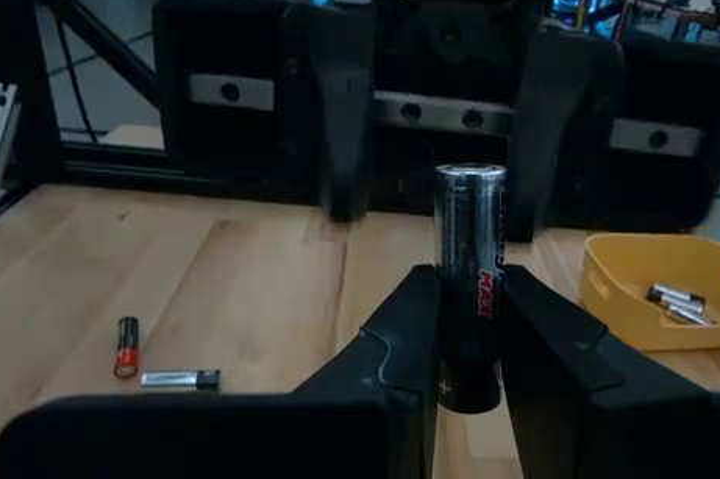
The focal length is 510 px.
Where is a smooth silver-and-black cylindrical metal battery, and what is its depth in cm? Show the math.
Pixel: (470, 255)
Endpoints: (465, 412), (470, 164)
Size in pixels = sqrt((470 - 465)^2 + (412 - 164)^2) = 248 px
Physical size ≈ 5.0 cm
Depth = focal length * physical size / size in pixels = 510 * 5.0 / 248 = 10.3 cm
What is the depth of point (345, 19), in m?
0.140
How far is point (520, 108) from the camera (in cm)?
13.3
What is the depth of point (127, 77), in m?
0.505
